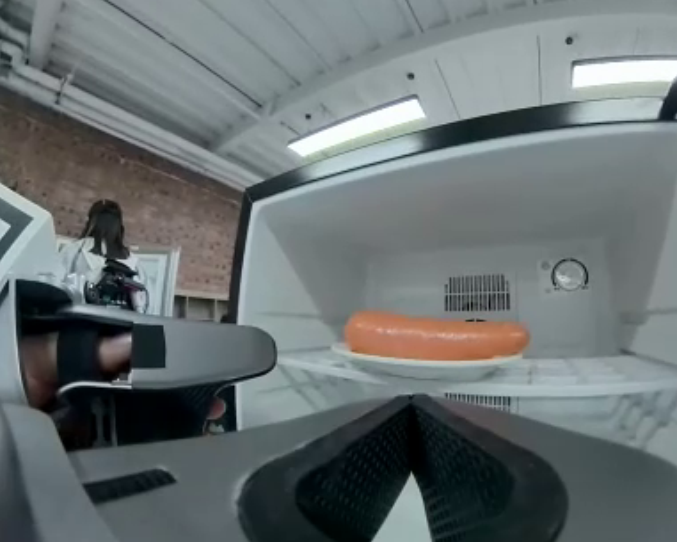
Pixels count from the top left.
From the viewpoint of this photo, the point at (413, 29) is 51.1 inches away.
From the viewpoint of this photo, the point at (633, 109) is 3.1 inches away.
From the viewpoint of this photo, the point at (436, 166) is 6.5 inches away.
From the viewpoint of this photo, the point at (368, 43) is 58.4 inches away.
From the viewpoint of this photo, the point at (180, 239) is 104.5 inches away.
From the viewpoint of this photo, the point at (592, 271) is 8.5 inches away.
